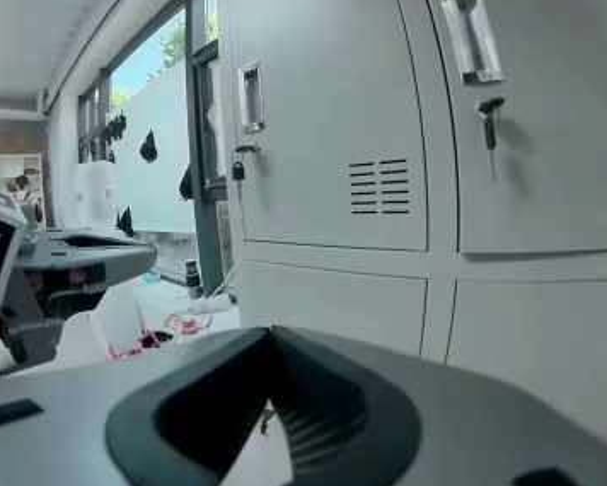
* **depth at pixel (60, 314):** 17.3cm
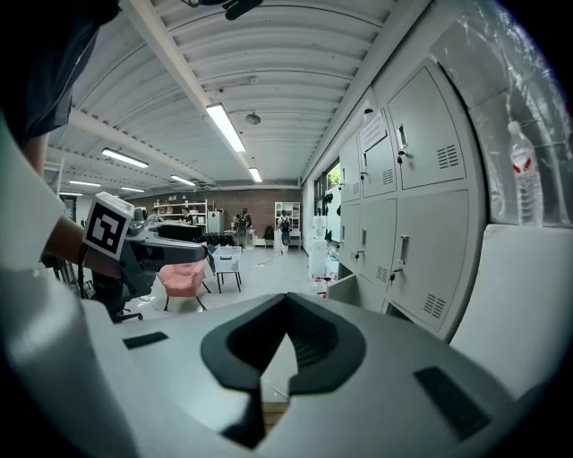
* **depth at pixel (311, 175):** 412.9cm
